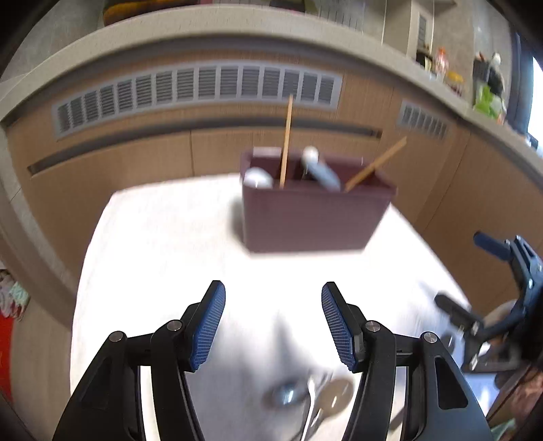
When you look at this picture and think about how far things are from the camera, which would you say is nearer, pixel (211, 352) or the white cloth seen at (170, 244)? Pixel (211, 352)
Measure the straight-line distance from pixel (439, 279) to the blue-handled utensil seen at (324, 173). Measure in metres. 0.264 m
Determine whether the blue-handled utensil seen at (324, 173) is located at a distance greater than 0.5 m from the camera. No
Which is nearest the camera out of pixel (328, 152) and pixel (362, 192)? Pixel (362, 192)
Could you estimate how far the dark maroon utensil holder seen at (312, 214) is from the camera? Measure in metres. 0.224 m
